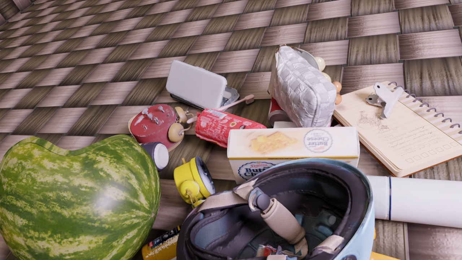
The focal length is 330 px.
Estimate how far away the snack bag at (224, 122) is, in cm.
70.7
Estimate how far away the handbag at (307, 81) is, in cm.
64.4
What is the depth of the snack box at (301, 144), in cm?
56.6
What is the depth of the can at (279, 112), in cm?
73.5
